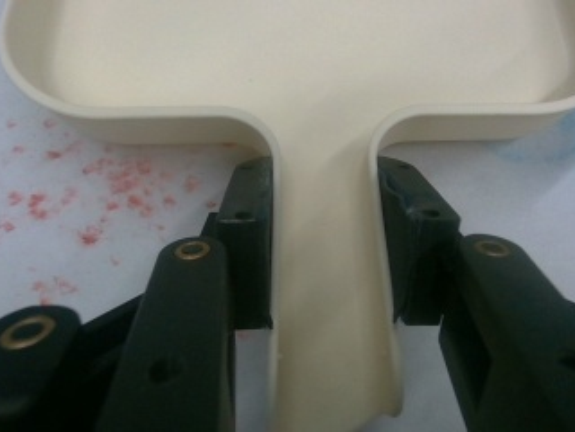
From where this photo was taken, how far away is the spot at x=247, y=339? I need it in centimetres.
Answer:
10.1 centimetres
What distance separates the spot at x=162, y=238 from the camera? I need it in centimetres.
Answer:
11.8 centimetres
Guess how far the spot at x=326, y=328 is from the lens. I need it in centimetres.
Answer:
9.6 centimetres
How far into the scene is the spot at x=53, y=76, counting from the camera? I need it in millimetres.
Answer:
113 millimetres
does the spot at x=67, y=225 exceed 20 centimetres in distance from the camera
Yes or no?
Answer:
no
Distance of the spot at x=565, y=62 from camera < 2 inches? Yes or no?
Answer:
no
